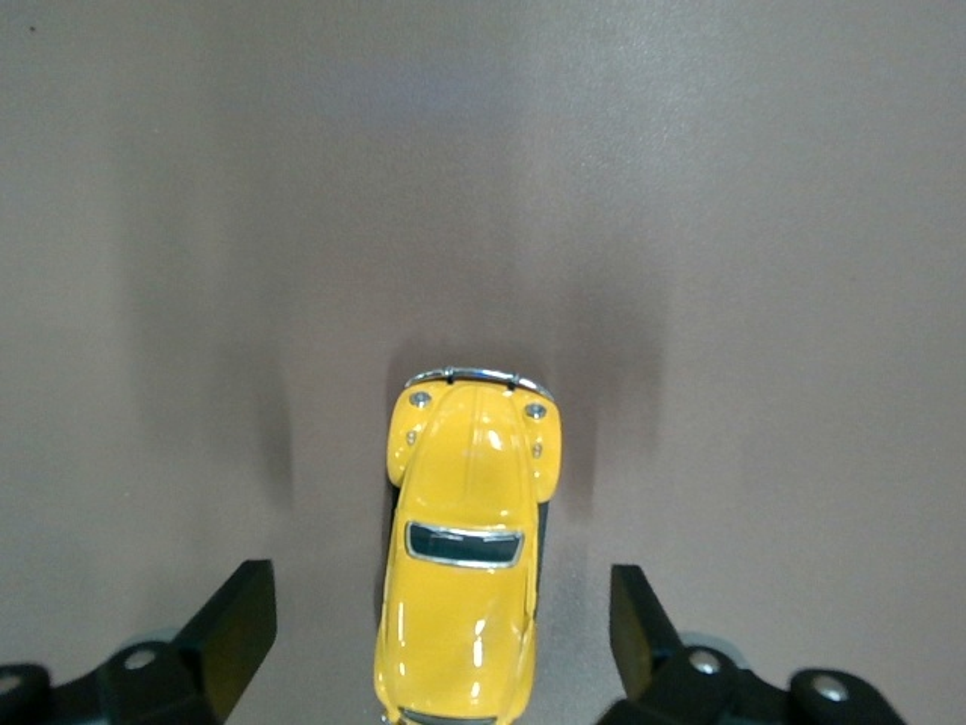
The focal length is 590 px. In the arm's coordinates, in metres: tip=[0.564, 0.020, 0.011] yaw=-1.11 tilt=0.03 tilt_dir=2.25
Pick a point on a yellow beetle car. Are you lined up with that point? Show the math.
Yellow beetle car: at (465, 561)
Spot straight below the gripper: (448, 577)
Offset right in the picture ≈ 0.006 m
Offset up in the picture ≈ 0.013 m
Picture right, in the arm's axes = (cos(yaw), sin(yaw)) = (cos(-1.11), sin(-1.11)) = (0.445, -0.896)
Picture up, in the arm's axes = (-sin(yaw), cos(yaw)) = (0.896, 0.445)
Move = offset right · picture right + offset up · picture up = 0.006 · (0.445, -0.896) + 0.013 · (0.896, 0.445) = (0.014, 0.000) m
Goal = tip + move = (0.564, 0.020) + (0.014, 0.000) = (0.578, 0.020) m
Distance to move = √(0.014² + 0.000²) = 0.014 m
Lined up (within 0.02 m)? 0.014 < 0.02, so yes
